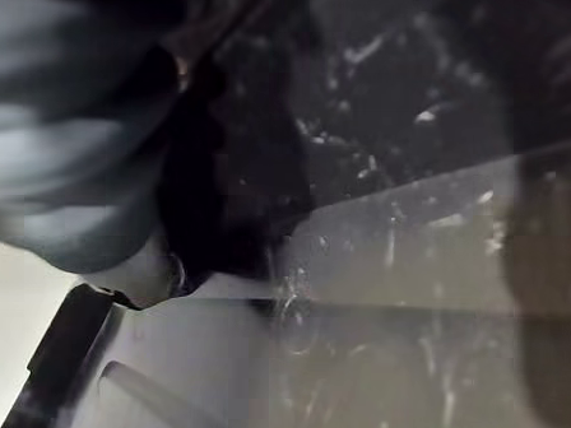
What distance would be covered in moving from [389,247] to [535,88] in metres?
0.038

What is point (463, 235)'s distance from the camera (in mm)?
78

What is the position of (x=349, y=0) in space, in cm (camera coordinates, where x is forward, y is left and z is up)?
(7.5, -1.1, 3.8)

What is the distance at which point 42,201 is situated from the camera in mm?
78

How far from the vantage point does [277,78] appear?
0.089m

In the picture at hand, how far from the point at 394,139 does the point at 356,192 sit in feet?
0.053

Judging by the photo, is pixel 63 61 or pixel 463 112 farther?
pixel 463 112

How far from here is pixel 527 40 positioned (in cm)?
6.9

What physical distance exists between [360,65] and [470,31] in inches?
0.75

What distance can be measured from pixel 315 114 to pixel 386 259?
0.035m

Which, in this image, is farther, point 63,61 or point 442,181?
point 442,181

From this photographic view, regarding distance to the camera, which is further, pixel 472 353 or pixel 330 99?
pixel 330 99

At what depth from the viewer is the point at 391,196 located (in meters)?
0.093

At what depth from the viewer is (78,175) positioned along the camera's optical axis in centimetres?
7.5

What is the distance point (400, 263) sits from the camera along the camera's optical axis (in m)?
0.085

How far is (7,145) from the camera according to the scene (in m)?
0.067

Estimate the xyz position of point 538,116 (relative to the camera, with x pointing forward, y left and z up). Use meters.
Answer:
(0.075, -0.043, 0.017)

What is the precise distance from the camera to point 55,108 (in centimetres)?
6.5

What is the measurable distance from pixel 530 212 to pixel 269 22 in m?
0.058

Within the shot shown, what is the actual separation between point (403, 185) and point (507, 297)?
0.115 feet

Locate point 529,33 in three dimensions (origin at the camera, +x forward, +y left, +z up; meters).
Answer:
(0.068, -0.038, 0.028)
